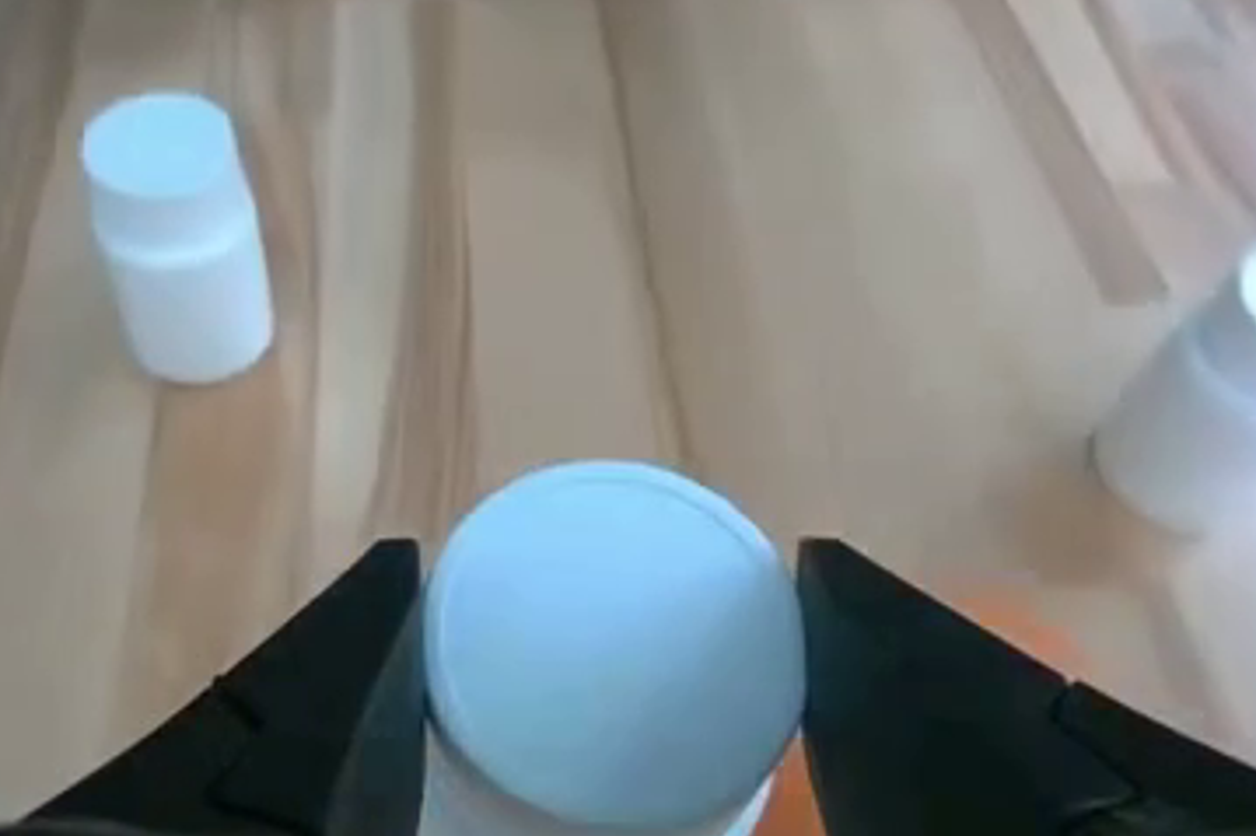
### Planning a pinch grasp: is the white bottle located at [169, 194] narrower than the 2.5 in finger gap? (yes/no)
Yes

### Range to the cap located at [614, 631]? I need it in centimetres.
Its depth is about 9.9 cm.

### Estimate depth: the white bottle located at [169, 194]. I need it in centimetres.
Maybe 25.9 cm.

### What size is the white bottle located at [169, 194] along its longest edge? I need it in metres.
I'd say 0.077 m.

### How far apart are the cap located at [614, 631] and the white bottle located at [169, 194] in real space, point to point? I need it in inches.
About 7.7 in apart.

